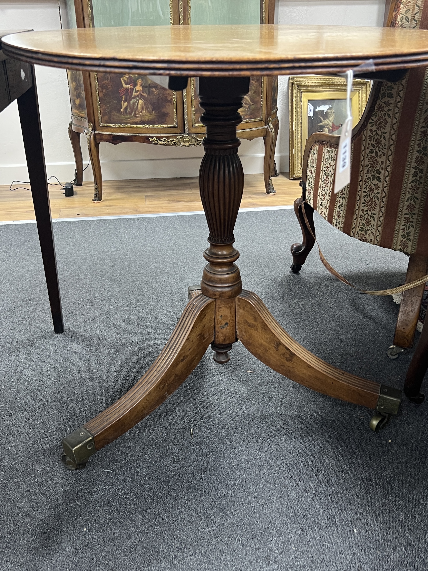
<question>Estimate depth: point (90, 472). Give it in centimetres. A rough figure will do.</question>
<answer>146 centimetres, roughly.</answer>
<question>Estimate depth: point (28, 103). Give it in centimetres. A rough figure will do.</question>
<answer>165 centimetres, roughly.</answer>
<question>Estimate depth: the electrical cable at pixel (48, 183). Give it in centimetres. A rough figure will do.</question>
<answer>308 centimetres, roughly.</answer>
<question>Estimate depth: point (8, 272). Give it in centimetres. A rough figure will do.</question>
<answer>215 centimetres, roughly.</answer>
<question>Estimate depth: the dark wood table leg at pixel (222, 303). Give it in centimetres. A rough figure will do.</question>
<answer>157 centimetres, roughly.</answer>
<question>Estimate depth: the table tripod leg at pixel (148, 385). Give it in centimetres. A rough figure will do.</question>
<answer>152 centimetres, roughly.</answer>
